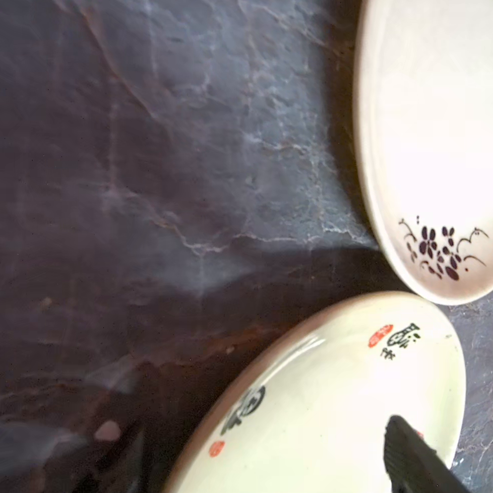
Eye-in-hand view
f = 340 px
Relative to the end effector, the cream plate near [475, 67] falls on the right.
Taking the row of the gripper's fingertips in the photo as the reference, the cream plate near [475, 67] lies above it.
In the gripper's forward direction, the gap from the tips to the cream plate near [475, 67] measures 3.3 inches.
